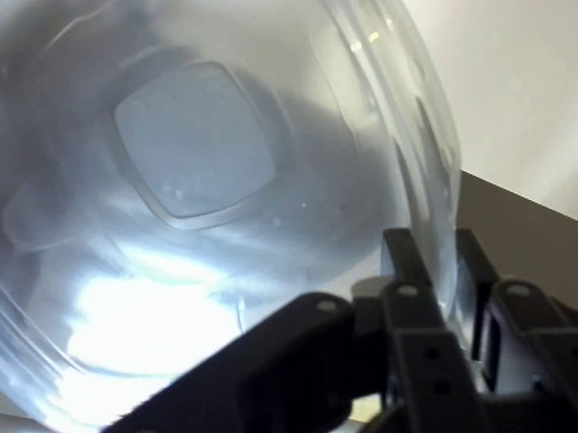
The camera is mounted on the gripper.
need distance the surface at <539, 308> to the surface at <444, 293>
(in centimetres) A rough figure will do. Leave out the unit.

5

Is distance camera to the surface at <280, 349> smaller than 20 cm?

yes

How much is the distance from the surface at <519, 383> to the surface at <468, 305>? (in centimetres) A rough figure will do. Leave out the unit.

4

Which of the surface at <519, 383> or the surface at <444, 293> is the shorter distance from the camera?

surface at <519, 383>

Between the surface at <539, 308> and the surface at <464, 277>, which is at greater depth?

surface at <464, 277>

